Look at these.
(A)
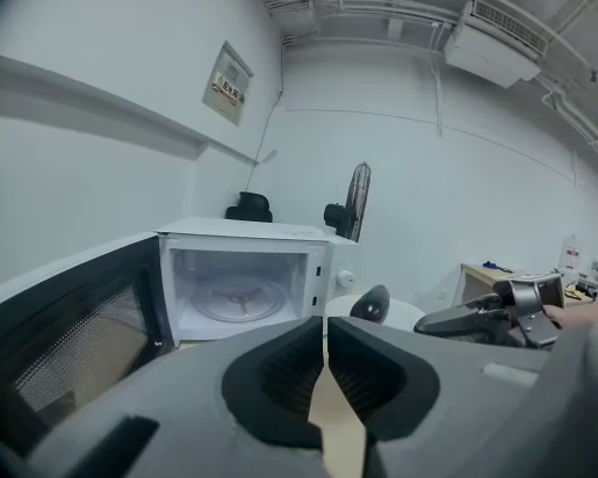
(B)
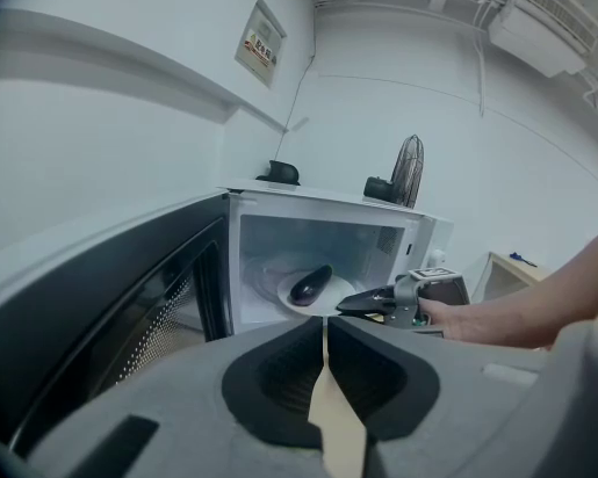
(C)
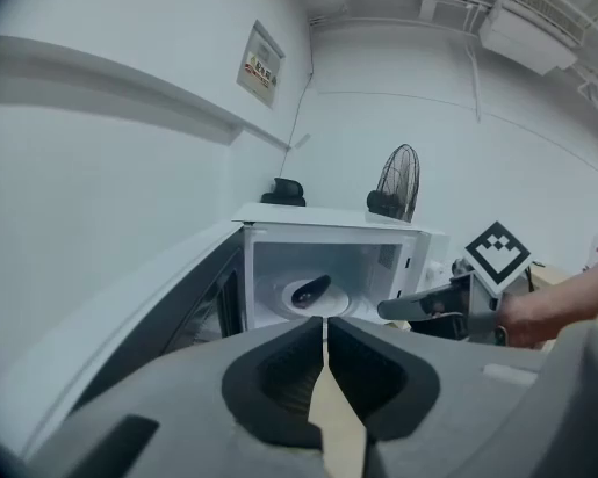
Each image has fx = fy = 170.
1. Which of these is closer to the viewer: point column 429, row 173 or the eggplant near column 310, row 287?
The eggplant near column 310, row 287.
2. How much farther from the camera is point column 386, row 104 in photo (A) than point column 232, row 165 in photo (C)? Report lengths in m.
0.21 meters.
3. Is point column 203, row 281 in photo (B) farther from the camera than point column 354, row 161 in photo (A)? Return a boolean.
False
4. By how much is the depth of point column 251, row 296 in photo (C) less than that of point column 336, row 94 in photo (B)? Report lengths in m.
1.07 meters.
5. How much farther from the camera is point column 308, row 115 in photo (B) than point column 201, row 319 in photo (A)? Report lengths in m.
1.11 meters.
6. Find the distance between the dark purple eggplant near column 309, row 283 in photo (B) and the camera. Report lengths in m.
About 0.34 meters.
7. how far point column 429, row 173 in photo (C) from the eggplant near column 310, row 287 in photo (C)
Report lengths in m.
About 1.61 meters.
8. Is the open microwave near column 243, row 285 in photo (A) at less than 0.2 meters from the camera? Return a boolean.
False
